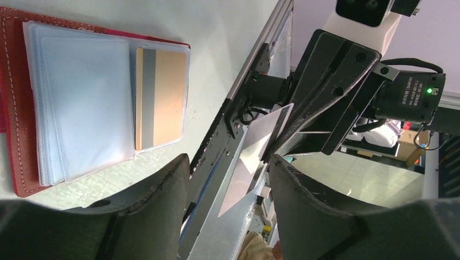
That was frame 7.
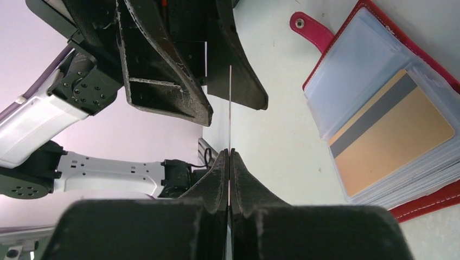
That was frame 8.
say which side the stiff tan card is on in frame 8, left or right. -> right
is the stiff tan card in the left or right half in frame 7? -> left
